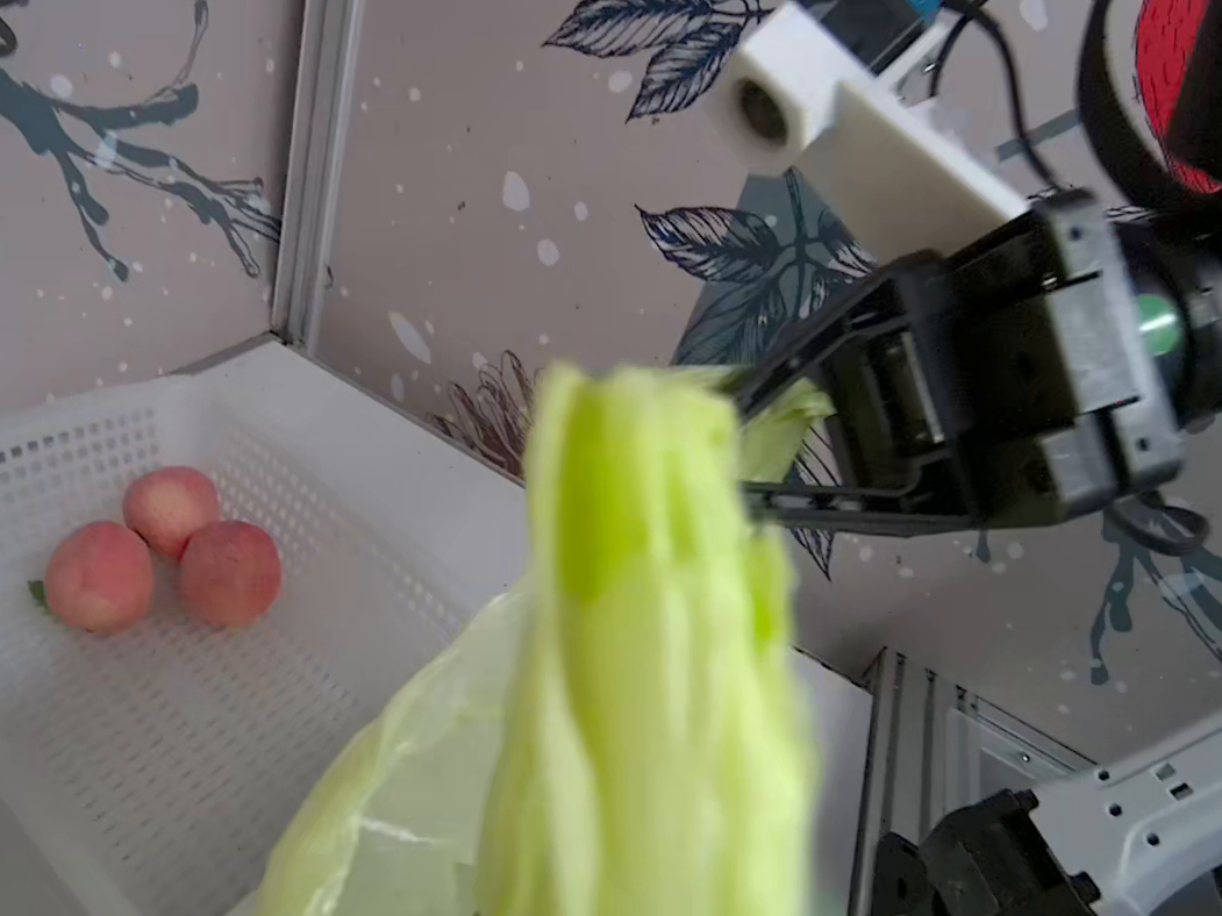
1. Hey, how wide's the red fruit at x=231, y=564? Measure in cm. Roughly is fine.
About 7 centimetres.
2. What's the distance to the red fruit at x=231, y=564 from the camera position? Measure in cm. Roughly is fine.
About 53 centimetres.
3. What's the depth of the white basket in this frame? Measure in cm. Roughly is fine.
About 48 centimetres.
